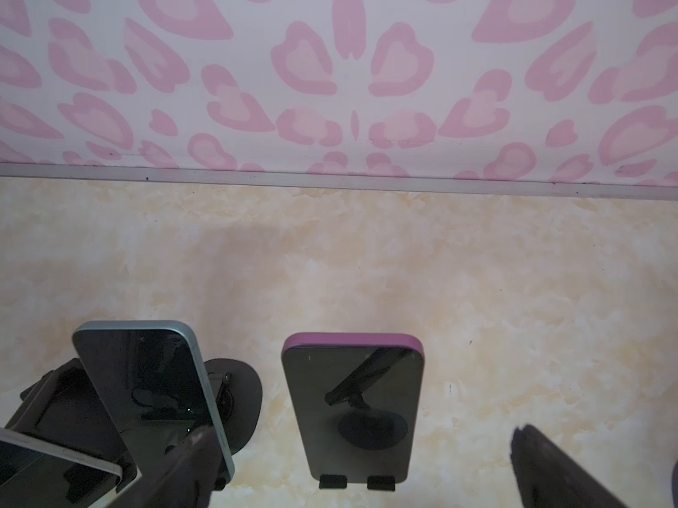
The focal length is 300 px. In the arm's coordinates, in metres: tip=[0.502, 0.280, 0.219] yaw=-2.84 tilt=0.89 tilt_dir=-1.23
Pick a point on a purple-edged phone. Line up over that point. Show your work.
Purple-edged phone: pixel (354, 376)
Going straight down, the gripper lands at: (367, 431)
Offset right in the image ~ -0.005 m
Offset up in the image ~ 0.026 m
Image right, in the arm's axes = (cos(yaw), sin(yaw)) = (cos(-2.84), sin(-2.84)) = (-0.955, -0.297)
Image up, in the arm's axes = (-sin(yaw), cos(yaw)) = (0.297, -0.955)
Move = offset right * image right + offset up * image up = -0.005 * (-0.955, -0.297) + 0.026 * (0.297, -0.955) = (0.012, -0.023) m
Target = tip + move = (0.502, 0.280) + (0.012, -0.023) = (0.514, 0.257) m
Length of the move = sqrt(0.012**2 + (-0.023)**2) = 0.026 m
Lined up before the move (within 0.02 m)? 0.026 >= 0.02, so no
